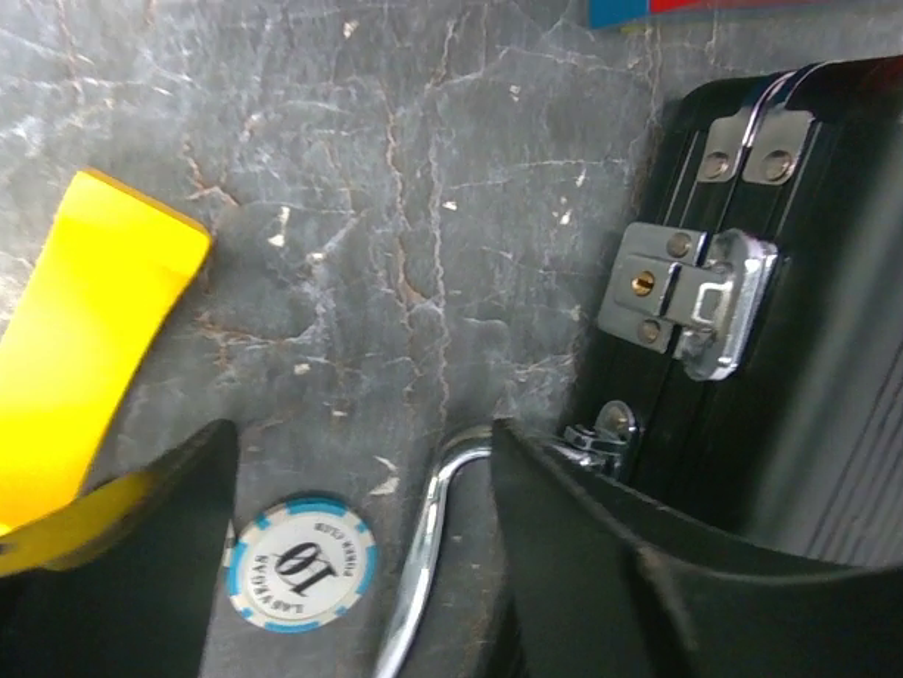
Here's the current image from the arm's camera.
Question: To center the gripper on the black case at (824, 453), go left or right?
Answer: right

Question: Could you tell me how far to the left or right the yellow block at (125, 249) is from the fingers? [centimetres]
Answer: left by 4.2 centimetres

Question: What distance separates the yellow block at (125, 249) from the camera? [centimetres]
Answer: roughly 11.3 centimetres

